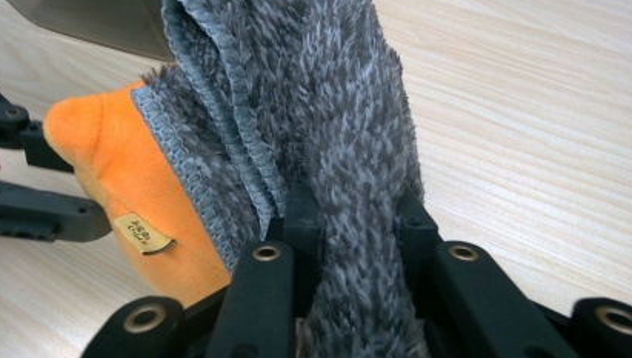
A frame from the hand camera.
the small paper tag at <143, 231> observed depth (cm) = 12.0
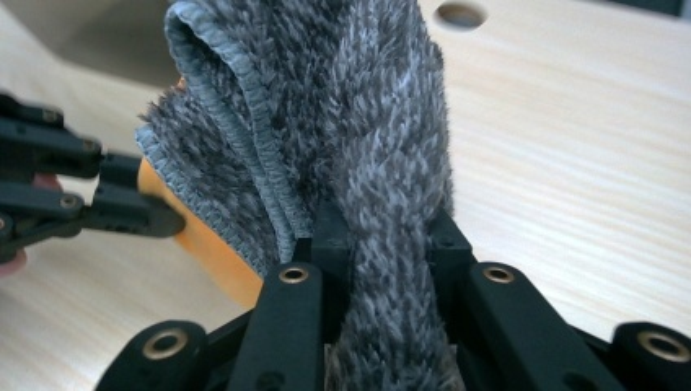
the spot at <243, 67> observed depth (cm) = 8.6
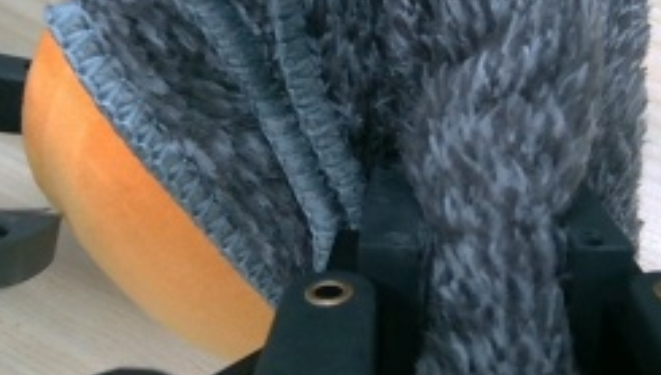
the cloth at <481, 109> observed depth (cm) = 7.6
